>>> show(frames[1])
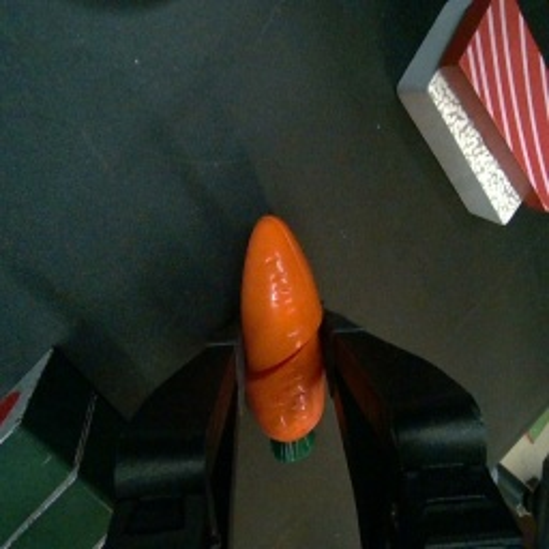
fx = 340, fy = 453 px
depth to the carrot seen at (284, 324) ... 5 inches.
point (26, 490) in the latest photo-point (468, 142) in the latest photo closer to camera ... Point (26, 490) in the latest photo.
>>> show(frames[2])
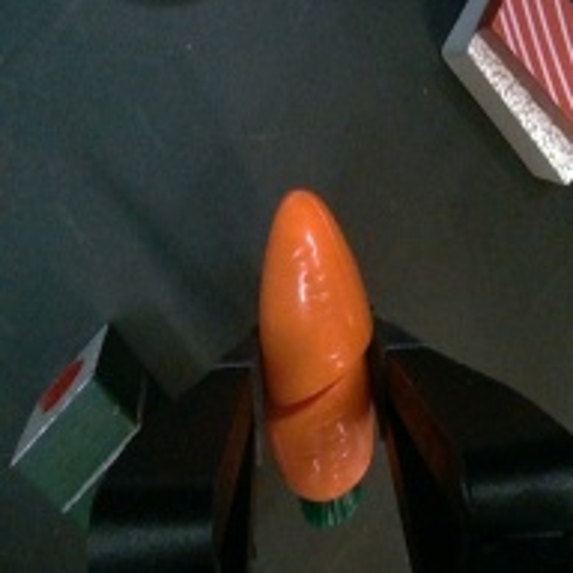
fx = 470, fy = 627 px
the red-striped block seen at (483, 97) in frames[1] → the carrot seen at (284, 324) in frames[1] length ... 4 inches.
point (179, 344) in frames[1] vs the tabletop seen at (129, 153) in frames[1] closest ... The tabletop seen at (129, 153) in frames[1].
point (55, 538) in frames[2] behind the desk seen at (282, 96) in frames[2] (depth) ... 1 inch.
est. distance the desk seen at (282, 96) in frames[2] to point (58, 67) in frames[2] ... 3 inches.
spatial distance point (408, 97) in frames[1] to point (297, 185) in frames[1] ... 2 inches.
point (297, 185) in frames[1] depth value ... 6 inches.
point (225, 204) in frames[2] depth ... 8 inches.
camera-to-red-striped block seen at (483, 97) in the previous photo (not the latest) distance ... 5 inches.
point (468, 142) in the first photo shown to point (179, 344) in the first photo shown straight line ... 6 inches.
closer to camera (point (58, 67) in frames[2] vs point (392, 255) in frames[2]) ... Point (58, 67) in frames[2].
